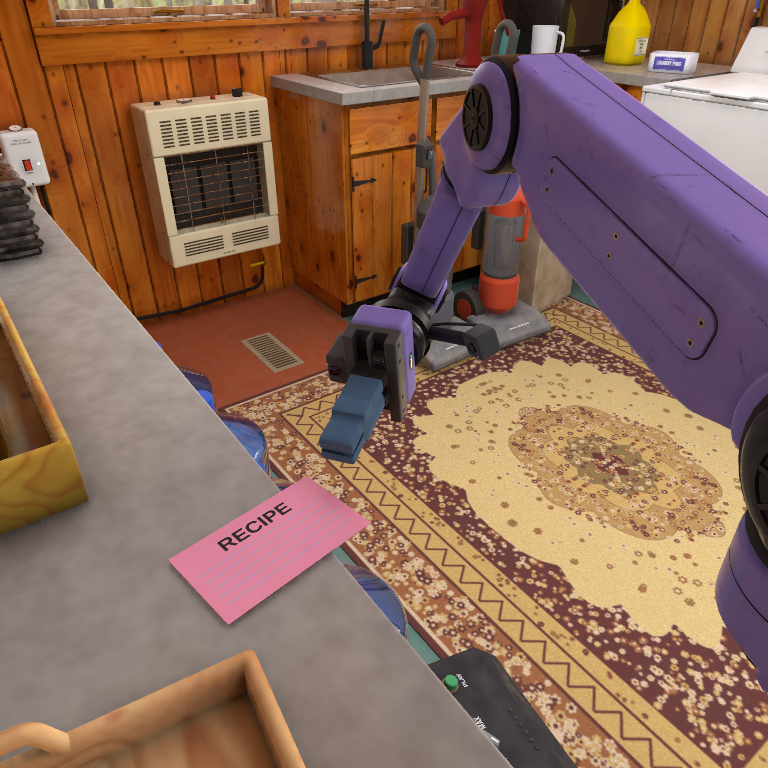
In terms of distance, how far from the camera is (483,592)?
1.541m

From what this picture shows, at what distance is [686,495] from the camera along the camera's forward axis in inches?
71.81

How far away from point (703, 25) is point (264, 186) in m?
2.070

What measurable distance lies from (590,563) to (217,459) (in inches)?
51.71

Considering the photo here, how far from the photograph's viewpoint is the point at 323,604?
1.395 ft

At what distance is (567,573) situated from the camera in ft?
5.212

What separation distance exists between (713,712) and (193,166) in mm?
2326

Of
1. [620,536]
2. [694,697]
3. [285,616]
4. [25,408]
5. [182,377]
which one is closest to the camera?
[285,616]

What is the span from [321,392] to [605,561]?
1.101 m

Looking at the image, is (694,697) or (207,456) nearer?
(207,456)

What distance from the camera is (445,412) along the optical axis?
216.7cm

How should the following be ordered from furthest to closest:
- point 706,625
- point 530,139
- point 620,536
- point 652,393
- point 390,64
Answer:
point 390,64 → point 652,393 → point 620,536 → point 706,625 → point 530,139

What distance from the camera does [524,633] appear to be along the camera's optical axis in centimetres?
144.5

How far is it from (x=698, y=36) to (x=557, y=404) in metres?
1.931

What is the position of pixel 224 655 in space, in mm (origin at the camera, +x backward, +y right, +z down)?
(-394, -98, 167)

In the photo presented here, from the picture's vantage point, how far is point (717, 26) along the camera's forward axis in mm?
2786

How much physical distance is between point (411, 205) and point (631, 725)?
197.5 cm

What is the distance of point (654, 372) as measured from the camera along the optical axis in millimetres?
295

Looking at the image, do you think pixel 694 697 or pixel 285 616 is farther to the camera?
pixel 694 697

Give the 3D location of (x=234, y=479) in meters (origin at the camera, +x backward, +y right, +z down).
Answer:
(-0.530, -0.124, 0.079)

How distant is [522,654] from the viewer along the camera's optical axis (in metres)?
1.401

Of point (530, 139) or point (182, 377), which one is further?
point (182, 377)

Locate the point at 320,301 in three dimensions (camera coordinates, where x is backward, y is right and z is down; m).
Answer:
(-2.894, -0.287, -0.373)
